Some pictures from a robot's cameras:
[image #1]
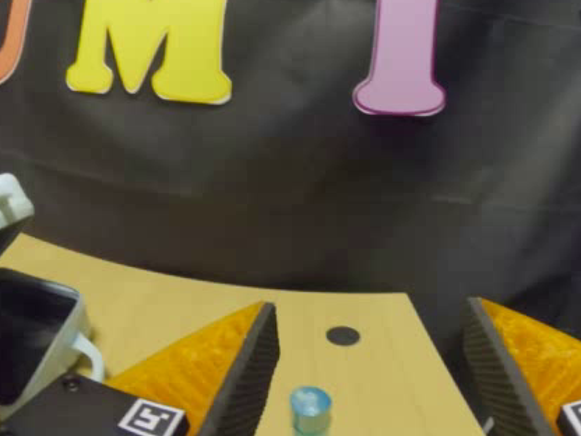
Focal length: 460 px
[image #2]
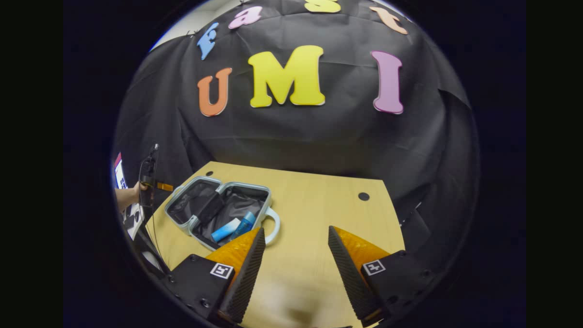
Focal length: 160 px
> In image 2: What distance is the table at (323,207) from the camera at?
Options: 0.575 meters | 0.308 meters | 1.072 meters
0.575 meters
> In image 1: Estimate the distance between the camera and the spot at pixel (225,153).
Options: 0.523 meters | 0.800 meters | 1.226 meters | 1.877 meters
0.800 meters
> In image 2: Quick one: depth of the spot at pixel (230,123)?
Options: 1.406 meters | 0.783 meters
0.783 meters
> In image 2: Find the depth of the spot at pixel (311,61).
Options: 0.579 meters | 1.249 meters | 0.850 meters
0.579 meters
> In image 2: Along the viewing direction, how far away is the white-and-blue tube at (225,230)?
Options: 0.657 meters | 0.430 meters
0.430 meters
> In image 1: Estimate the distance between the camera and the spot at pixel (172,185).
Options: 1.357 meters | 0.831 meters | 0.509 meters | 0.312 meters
0.831 meters
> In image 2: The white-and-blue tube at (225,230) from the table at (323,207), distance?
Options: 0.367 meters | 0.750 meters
0.367 meters
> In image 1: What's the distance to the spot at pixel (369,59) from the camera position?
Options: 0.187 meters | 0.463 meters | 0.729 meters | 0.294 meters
0.729 meters
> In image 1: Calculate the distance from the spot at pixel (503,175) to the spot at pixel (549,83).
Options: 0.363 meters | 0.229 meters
0.229 meters
